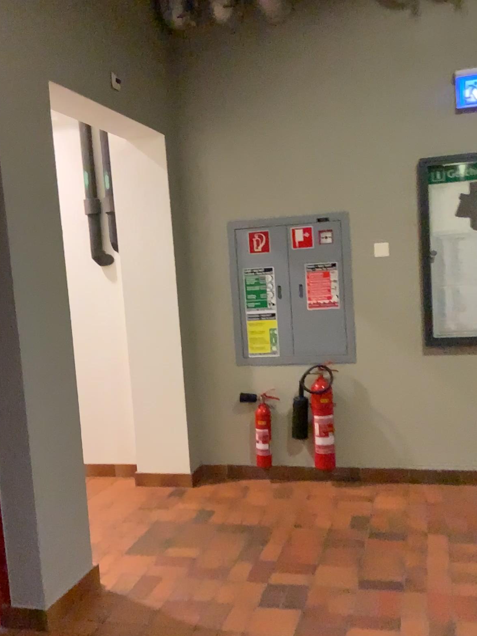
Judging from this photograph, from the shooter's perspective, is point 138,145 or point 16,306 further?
point 138,145

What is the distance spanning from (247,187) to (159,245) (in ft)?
2.24

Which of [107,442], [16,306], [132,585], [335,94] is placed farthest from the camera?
[107,442]

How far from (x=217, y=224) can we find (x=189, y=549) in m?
2.05

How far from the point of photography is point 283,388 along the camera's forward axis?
4.23 metres

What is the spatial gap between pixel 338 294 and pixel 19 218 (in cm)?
212

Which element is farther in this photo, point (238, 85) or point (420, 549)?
point (238, 85)

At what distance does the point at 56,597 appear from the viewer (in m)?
2.77

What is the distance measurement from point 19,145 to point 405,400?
266 cm

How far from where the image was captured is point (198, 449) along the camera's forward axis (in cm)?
442

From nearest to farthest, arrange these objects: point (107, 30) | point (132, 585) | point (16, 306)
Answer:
point (16, 306) < point (132, 585) < point (107, 30)

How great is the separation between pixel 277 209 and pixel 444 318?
1.25m

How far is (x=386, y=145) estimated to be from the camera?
12.8 ft

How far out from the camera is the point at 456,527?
3302 mm

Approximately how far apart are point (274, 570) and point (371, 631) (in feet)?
2.15

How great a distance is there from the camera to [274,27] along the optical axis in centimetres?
401

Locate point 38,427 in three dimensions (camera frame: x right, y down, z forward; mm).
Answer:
(-822, 451, 2654)

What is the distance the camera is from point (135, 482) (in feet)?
14.4

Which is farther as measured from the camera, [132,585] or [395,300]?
[395,300]

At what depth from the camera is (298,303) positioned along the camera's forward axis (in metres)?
4.16

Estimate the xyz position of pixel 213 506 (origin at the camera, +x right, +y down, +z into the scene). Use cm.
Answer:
(-15, 113, 384)

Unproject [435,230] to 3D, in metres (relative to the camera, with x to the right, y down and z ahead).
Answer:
(1.19, -0.53, 3.87)

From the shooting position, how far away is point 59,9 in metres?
2.96
